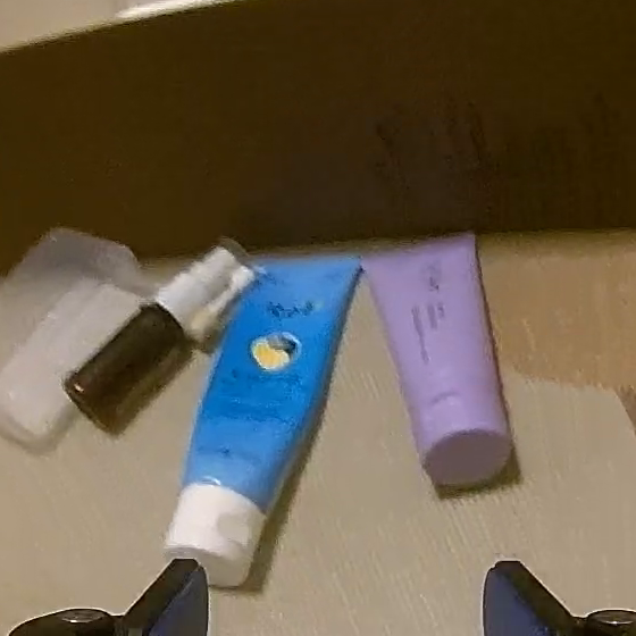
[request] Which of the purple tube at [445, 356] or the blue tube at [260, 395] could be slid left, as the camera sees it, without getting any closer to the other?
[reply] the blue tube
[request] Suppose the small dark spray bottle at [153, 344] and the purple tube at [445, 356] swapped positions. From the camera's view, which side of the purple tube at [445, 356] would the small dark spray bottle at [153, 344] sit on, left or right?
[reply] right
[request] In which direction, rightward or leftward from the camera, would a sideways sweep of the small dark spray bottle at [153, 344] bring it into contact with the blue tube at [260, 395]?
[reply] rightward
